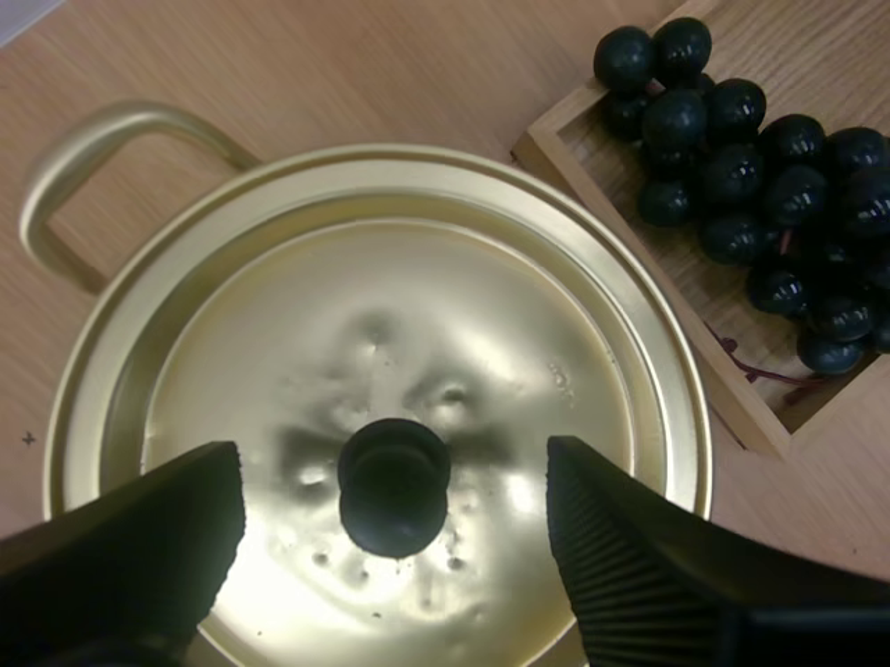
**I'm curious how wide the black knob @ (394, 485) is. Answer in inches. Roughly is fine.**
1 in

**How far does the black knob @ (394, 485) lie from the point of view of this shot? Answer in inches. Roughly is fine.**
4 in

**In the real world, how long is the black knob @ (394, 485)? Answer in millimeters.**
33 mm

